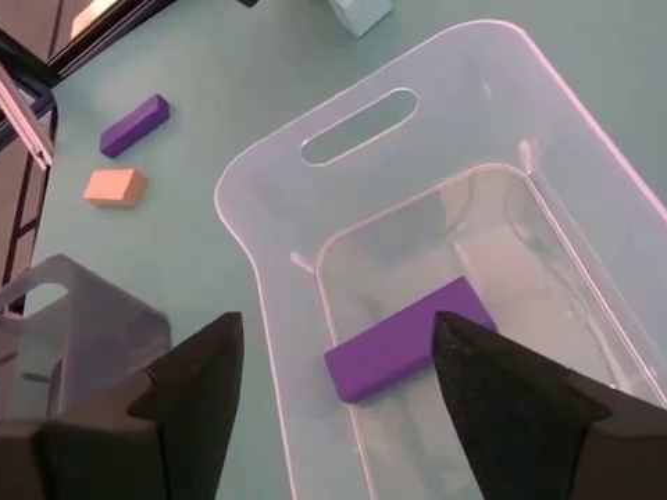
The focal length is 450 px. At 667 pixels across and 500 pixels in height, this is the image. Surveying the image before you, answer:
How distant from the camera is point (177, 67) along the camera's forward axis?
16.71 inches

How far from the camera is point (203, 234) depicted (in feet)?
1.02

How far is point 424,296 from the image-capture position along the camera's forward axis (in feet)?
0.67

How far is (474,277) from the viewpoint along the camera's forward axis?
8.52 inches

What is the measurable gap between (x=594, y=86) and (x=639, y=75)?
18 millimetres

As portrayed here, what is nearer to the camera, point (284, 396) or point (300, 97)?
point (284, 396)

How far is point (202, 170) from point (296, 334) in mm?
189

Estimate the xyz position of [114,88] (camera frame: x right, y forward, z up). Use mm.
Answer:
(-238, 467, 176)

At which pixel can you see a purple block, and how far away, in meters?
[414, 338], 0.199 meters

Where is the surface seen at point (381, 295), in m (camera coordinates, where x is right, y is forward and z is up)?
(0.024, 0.233, -0.023)

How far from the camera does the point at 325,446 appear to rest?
0.19 metres

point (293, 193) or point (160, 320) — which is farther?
point (160, 320)

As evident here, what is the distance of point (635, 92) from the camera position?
0.22 metres

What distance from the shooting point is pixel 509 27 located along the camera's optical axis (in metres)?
0.16

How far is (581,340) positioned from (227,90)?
312 millimetres

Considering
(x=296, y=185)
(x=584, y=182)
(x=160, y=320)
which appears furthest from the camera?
(x=160, y=320)

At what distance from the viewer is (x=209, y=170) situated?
1.112 feet
